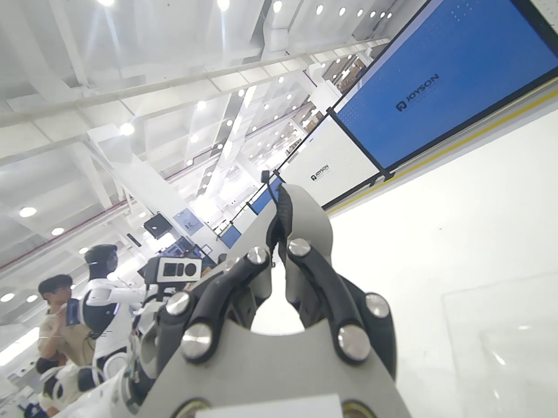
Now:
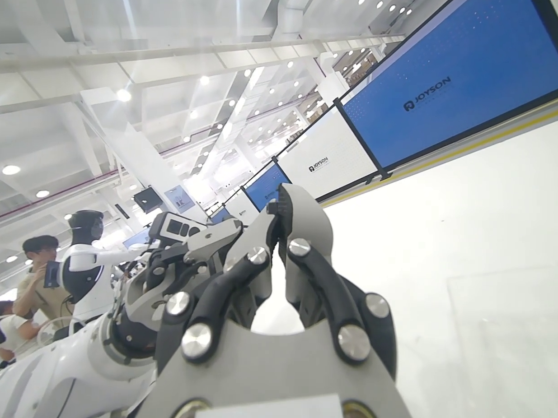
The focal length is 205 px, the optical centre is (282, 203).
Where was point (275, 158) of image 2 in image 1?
[277, 171]
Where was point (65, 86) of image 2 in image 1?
[72, 128]
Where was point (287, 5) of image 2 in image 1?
[272, 26]
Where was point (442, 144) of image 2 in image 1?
[440, 139]
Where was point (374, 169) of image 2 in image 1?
[376, 170]
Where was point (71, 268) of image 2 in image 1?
[90, 303]
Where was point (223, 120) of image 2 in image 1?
[223, 140]
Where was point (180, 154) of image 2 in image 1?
[184, 177]
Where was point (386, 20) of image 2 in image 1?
[369, 25]
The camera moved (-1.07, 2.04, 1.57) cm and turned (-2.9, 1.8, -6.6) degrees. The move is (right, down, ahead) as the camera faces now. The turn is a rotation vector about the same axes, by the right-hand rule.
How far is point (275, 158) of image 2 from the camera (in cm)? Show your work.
In image 1: (277, 171)
Lens distortion: small
With the camera's turn undone = (277, 171) rotated by (2.9, -1.8, 6.6) degrees = (275, 160)
Disparity in y = 160 - 158 = 2 px, too small to triangulate
Depth by eye ≈ 316.3 cm
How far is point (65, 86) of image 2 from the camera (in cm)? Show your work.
In image 1: (72, 128)
Lens distortion: too large to triangulate
Depth by eye ≈ 447.5 cm
